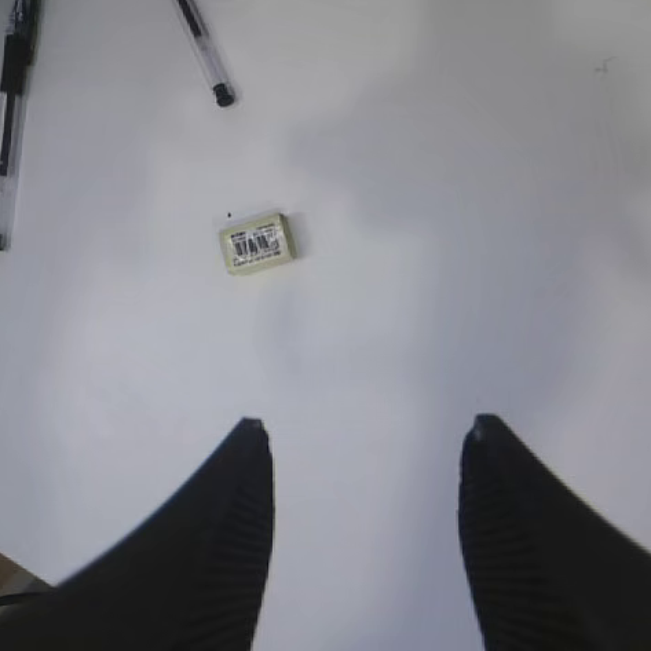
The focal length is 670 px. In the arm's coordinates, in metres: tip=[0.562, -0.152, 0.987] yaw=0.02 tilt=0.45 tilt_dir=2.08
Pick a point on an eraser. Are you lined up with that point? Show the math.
Eraser: pixel (259, 245)
Where the gripper would land: (448, 336)
Offset right in the picture ≈ -0.089 m
Offset up in the picture ≈ 0.043 m
Picture right, in the arm's axes = (cos(yaw), sin(yaw)) = (cos(0.02), sin(0.02)) = (1.000, 0.020)
Picture up, in the arm's axes = (-sin(yaw), cos(yaw)) = (-0.020, 1.000)
Move = offset right · picture right + offset up · picture up = -0.089 · (1.000, 0.020) + 0.043 · (-0.020, 1.000) = (-0.090, 0.041) m
Goal = tip + move = (0.562, -0.152) + (-0.090, 0.041) = (0.472, -0.111) m
Length of the move = √((-0.090)² + 0.041²) = 0.099 m
Lined up (within 0.02 m)? 0.099 ≥ 0.02, so no
